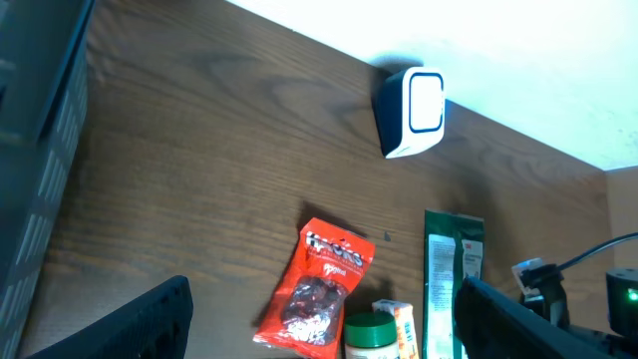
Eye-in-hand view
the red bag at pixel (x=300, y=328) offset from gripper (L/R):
Left 0.024 meters.
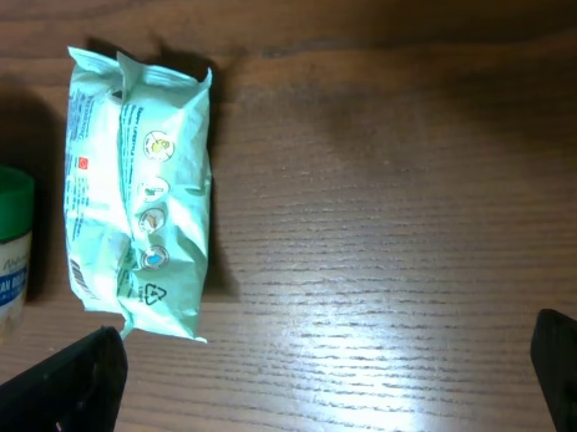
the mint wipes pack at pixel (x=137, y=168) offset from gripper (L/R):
Left 0.075 meters.
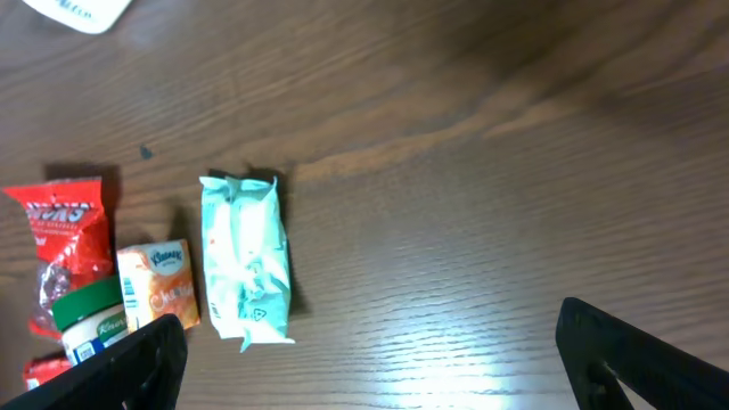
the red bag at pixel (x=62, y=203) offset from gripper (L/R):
Left 0.280 meters.
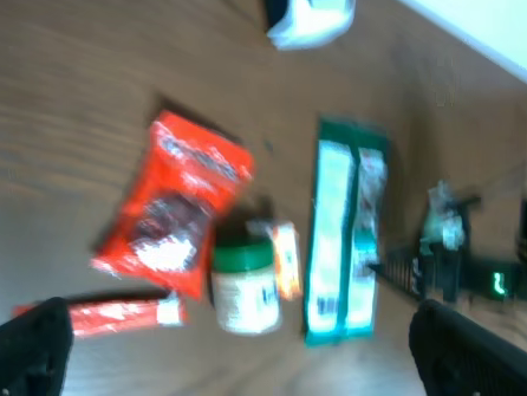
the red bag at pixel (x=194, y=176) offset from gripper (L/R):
Left 0.042 meters.
